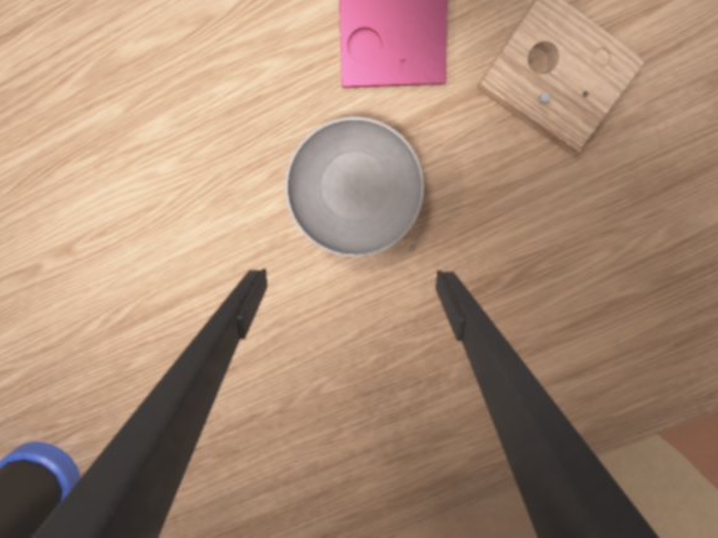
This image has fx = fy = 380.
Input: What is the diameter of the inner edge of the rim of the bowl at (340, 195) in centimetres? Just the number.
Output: 11.7
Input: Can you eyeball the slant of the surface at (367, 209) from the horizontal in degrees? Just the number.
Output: 1
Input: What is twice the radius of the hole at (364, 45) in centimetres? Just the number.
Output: 3.2
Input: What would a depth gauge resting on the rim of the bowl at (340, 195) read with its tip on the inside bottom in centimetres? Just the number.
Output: 4.1
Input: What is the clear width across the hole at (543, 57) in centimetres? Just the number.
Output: 2.8
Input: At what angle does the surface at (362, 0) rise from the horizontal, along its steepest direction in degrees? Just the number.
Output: 0
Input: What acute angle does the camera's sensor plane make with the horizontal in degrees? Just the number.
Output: 16
